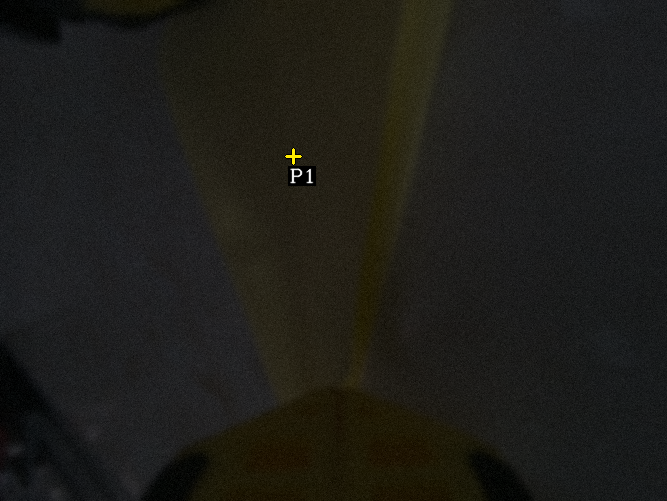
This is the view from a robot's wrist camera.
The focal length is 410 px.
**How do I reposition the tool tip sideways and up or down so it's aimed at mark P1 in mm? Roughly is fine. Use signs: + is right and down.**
[-11, -49]

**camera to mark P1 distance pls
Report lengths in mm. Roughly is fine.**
105

